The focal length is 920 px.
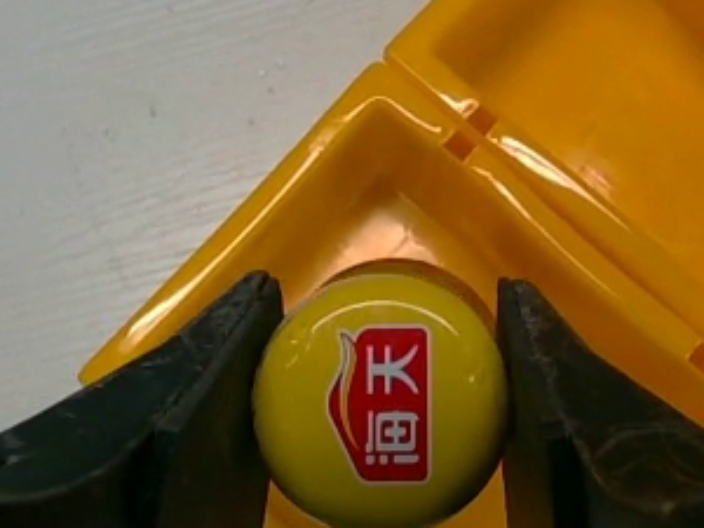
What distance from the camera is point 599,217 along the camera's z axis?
0.25m

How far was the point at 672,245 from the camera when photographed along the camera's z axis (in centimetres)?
32.4

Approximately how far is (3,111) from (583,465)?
311mm

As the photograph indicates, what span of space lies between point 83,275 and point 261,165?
0.239 feet

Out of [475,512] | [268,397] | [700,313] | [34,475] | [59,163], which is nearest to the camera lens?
[34,475]

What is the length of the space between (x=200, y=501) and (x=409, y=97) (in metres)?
0.18

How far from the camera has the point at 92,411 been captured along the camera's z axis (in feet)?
0.31

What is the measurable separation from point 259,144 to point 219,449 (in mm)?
240

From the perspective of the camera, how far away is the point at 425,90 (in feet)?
0.84

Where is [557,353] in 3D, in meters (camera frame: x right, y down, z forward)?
(0.024, 0.010, 0.106)

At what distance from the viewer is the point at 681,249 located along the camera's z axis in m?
0.32

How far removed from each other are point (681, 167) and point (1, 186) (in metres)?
0.24

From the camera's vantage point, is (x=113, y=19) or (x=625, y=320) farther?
(x=113, y=19)

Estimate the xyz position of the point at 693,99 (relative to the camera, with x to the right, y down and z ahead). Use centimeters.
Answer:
(12.7, -6.1, 33.1)

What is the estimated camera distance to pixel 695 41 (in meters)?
0.33

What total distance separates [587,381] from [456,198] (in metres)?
0.18

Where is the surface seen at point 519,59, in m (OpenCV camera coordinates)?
(0.062, -0.076, 0.335)

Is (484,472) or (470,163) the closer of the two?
(484,472)

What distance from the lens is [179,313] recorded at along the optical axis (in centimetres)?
24.8

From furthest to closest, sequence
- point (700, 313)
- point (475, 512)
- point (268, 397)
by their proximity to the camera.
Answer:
1. point (475, 512)
2. point (700, 313)
3. point (268, 397)

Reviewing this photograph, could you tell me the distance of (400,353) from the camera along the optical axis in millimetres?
116

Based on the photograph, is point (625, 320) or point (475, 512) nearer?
point (625, 320)

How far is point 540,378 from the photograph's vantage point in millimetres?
99
